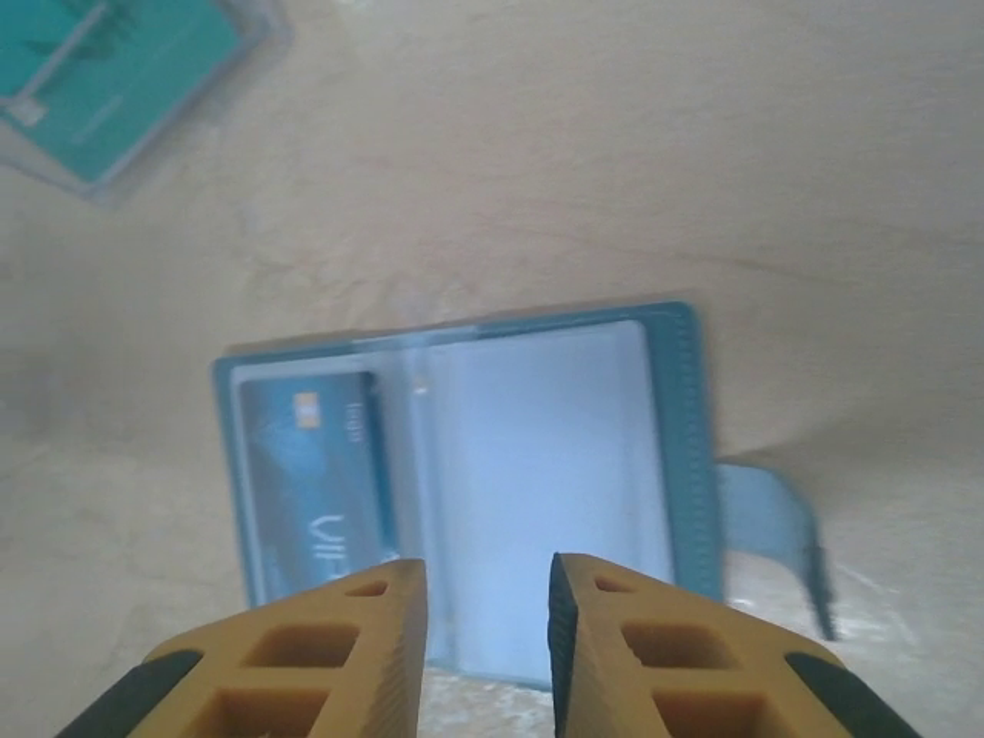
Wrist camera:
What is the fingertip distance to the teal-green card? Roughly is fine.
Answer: 20 cm
